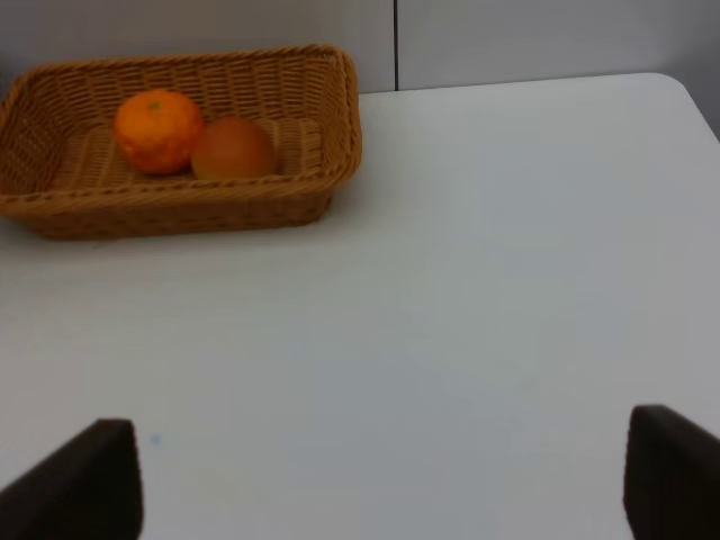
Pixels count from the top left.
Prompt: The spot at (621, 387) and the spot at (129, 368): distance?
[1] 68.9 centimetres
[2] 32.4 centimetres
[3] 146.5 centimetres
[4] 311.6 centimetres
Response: [2]

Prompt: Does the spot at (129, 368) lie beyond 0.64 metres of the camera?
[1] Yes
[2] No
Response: [2]

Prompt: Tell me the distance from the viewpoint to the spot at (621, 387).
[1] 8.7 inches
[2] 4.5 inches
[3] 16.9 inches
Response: [3]

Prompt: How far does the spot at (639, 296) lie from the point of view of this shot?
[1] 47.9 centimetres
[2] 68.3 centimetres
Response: [1]

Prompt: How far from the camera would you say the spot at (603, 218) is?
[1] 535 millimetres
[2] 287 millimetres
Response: [1]

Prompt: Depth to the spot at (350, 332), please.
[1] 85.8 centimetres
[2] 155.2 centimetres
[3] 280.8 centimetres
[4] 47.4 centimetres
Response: [4]

